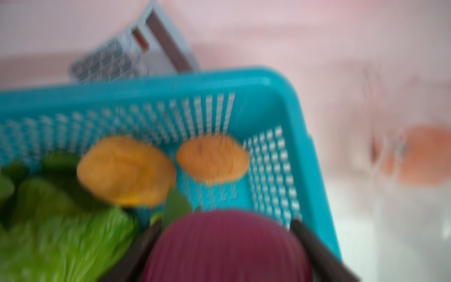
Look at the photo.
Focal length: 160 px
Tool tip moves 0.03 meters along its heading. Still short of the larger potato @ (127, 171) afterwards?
yes
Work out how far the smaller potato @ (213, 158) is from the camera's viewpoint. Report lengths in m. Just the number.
0.163
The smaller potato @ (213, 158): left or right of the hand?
left
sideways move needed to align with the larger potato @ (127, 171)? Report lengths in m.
0.088 to the left
